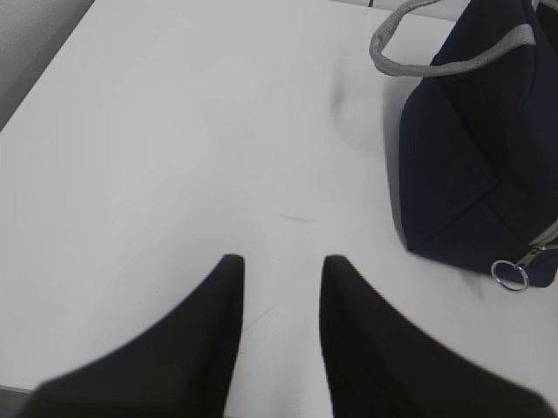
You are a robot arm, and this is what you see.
Question: Range to the spot at (269, 151) in cm? Round it.
Answer: Approximately 48 cm.

Question: Tell me how far it is between the spot at (269, 151) and the spot at (326, 285). Report lengths in cm. Round it.
Answer: Approximately 38 cm.

Question: What is the distance between the camera and the spot at (43, 327) in cm? Round it.
Answer: Approximately 35 cm.

Question: Compare the depth of the spot at (326, 285) and the spot at (247, 219). Which is farther?
Answer: The spot at (247, 219).

Question: Tell me: the spot at (67, 133) or the spot at (59, 316), which is nearer the camera?
Answer: The spot at (59, 316).

Question: What is the distance between the camera and the spot at (366, 141) in cm? Round it.
Answer: Approximately 50 cm.

